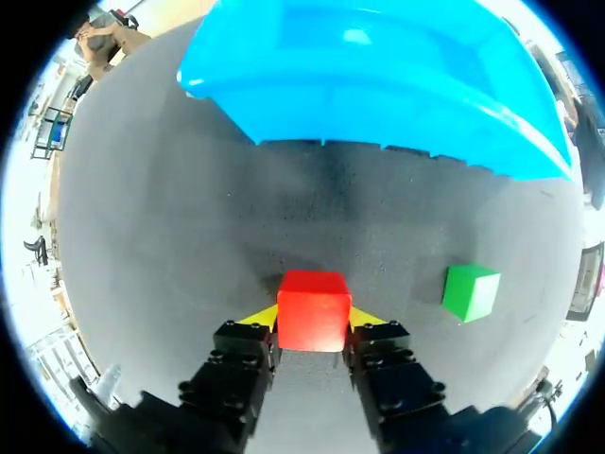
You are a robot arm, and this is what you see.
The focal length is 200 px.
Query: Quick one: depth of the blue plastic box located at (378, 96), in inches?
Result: 1.9 inches.
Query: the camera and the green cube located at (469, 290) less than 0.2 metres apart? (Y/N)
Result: Y.
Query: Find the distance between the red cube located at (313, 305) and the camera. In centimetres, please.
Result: 8.1 centimetres.
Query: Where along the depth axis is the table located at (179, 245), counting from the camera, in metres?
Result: 0.110 metres.
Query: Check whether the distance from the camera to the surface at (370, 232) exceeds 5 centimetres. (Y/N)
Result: Y.
